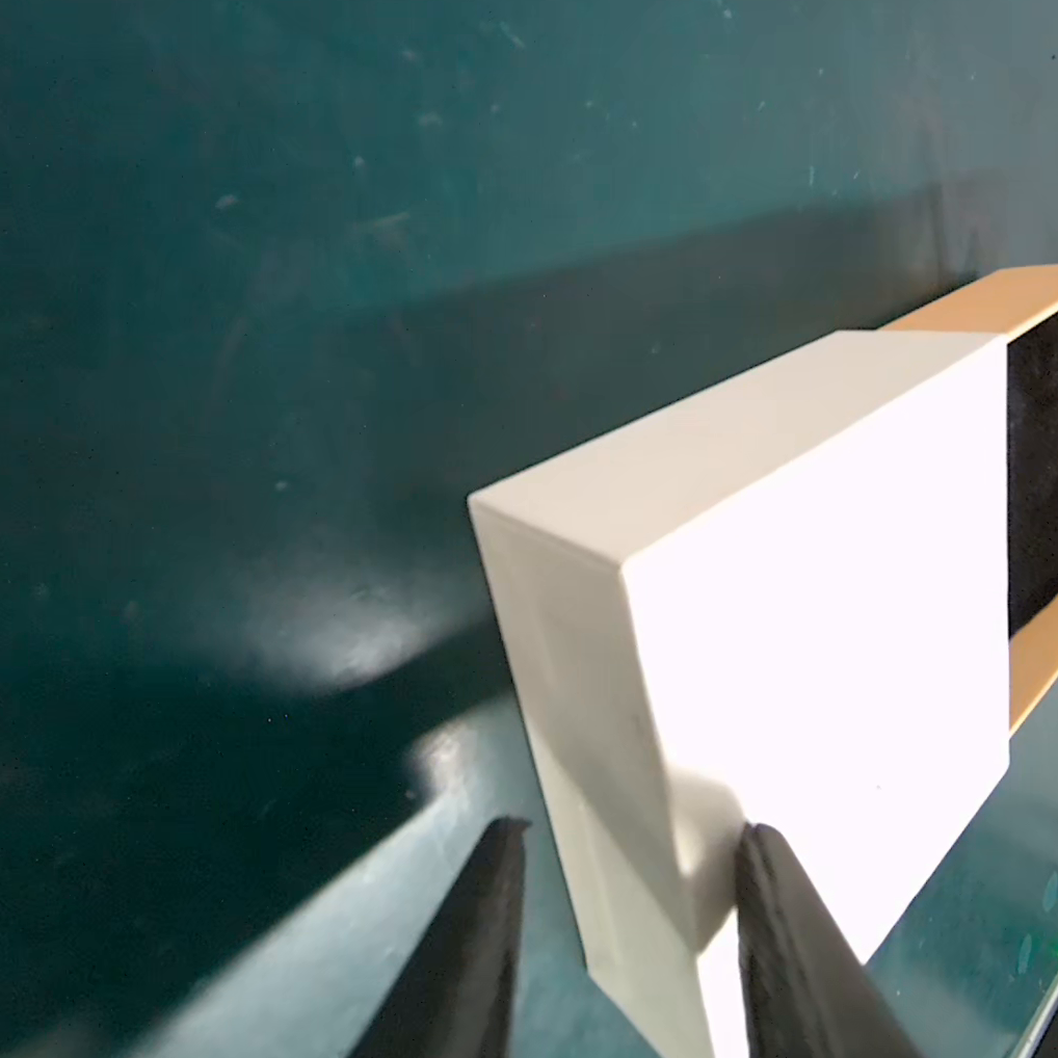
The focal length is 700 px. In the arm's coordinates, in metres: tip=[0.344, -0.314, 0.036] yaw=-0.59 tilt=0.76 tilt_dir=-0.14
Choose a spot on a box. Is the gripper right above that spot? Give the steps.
Box: at (743, 572)
Where the gripper would land: (632, 866)
Offset right in the picture ≈ 0.008 m
Offset up in the picture ≈ 0.040 m
Picture right, in the arm's axes = (cos(yaw), sin(yaw)) = (cos(-0.59), sin(-0.59)) = (0.831, -0.556)
Picture up, in the arm's axes = (-sin(yaw), cos(yaw)) = (0.556, 0.831)
Move = offset right * picture right + offset up * picture up = 0.008 * (0.831, -0.556) + 0.040 * (0.556, 0.831) = (0.029, 0.029) m
New position = tip + move = (0.344, -0.314) + (0.029, 0.029) = (0.373, -0.285) m
Length of the move = sqrt(0.029^2 + 0.029^2) = 0.041 m
Lined up (within 0.02 m)? 0.041 >= 0.02, so no
